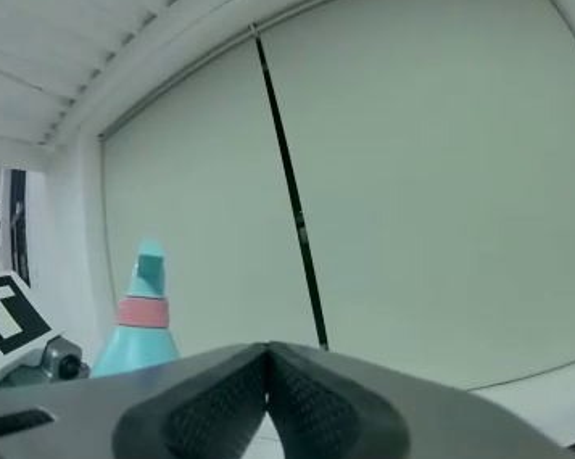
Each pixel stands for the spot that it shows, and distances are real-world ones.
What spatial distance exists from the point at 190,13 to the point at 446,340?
2208 mm

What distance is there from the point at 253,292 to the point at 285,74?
119.1 cm

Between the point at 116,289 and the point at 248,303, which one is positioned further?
the point at 116,289

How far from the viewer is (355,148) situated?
1.065 metres

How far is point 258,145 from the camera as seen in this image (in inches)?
49.21

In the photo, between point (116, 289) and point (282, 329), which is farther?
point (116, 289)

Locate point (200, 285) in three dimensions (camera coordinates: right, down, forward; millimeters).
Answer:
(-528, 348, 1409)

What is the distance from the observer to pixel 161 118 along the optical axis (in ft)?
5.039

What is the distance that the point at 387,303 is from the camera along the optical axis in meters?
1.018

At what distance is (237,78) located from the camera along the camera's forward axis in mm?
1300

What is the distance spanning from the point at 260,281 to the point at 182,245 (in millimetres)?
581

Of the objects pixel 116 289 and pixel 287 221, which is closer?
pixel 287 221

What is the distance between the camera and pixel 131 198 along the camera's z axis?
5.449 feet

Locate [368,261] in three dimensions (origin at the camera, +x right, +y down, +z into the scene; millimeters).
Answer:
(355, 142, 1051)

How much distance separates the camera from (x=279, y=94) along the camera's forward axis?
119.9 centimetres

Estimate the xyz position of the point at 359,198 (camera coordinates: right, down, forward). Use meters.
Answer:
(0.323, -0.135, 1.062)

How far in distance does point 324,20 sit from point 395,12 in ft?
1.255

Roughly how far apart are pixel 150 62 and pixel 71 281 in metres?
2.059

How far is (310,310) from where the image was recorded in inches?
45.59

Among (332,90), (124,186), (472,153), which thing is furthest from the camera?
(124,186)

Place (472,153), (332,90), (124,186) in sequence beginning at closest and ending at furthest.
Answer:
(472,153)
(332,90)
(124,186)

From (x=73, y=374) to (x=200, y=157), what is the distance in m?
1.445

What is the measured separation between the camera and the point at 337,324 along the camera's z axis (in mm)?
1099
